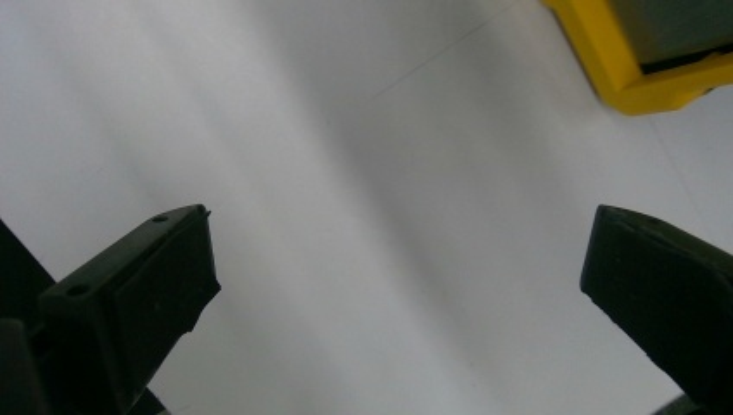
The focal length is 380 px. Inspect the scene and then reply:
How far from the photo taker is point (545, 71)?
21.4 cm

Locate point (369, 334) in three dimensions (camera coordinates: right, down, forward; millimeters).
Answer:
(3, 78, 232)

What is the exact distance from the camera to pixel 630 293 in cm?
7.8

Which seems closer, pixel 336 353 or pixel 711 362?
pixel 711 362

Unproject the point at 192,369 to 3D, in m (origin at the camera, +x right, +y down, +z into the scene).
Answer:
(-0.105, 0.098, 0.227)

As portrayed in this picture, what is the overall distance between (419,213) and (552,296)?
0.102m

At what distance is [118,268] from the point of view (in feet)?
0.201

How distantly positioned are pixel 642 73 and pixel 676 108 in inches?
1.20

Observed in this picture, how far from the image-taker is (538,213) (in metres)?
0.227

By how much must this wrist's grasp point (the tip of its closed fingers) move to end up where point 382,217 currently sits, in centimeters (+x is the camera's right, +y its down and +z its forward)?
(0.2, -0.3, 11.0)

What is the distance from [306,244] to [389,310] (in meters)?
0.065

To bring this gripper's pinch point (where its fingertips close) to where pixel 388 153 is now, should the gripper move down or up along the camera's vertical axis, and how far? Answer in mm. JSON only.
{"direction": "up", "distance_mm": 40}

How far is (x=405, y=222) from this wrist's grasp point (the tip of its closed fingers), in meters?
0.112

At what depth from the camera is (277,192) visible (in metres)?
0.216

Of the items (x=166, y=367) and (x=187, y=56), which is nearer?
(x=187, y=56)

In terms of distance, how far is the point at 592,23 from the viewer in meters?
0.189

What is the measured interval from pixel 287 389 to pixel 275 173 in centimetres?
13.5

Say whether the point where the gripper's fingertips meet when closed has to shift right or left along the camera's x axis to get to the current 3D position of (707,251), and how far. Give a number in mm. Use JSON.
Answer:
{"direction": "right", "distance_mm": 52}

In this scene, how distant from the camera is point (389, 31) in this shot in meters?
0.206

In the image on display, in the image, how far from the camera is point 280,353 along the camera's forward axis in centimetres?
23.0

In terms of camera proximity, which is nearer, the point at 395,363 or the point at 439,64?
the point at 439,64

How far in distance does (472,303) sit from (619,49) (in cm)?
16.0

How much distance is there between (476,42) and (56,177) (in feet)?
0.804

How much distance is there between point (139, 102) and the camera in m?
0.203

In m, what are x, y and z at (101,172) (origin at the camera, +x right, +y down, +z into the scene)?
(-0.147, -0.020, 0.207)
